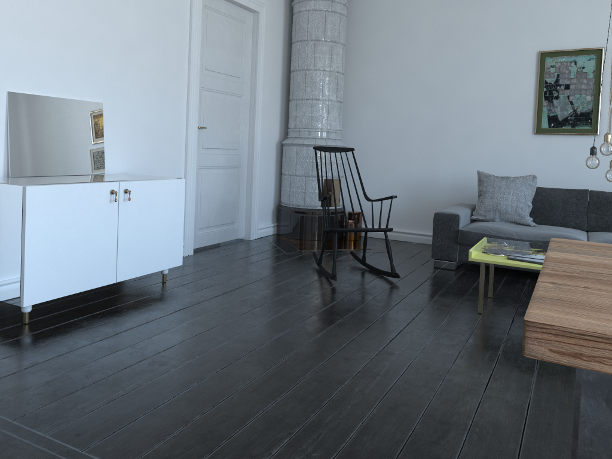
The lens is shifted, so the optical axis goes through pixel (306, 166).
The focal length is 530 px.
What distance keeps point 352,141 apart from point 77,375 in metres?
4.34

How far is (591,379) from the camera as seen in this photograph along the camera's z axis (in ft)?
3.42

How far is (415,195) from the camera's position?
576 cm

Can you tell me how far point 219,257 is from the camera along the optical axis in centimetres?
458

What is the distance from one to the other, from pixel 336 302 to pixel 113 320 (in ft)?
4.42

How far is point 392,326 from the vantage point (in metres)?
2.96

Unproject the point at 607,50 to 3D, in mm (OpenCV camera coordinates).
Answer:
(2813, -1085, 4910)

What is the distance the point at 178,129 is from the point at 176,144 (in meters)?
0.13

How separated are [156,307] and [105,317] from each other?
0.30 metres

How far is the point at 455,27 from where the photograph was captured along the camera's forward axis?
5.55 m

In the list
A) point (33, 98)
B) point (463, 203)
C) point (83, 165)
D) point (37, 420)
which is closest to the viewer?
point (37, 420)

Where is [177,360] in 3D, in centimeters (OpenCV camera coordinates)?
(-58, 87, 237)

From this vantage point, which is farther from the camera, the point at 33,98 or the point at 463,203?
the point at 463,203

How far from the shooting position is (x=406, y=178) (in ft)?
19.0

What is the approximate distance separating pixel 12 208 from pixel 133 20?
182 cm

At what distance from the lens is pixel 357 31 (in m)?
6.05

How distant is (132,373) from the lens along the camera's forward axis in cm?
222

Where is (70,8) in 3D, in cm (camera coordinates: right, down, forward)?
(-154, -104, 344)

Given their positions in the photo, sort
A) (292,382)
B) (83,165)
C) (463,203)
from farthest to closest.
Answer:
(463,203)
(83,165)
(292,382)

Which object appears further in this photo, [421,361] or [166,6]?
[166,6]

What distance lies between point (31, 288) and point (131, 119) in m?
1.61

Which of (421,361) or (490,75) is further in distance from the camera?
(490,75)

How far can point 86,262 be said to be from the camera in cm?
298
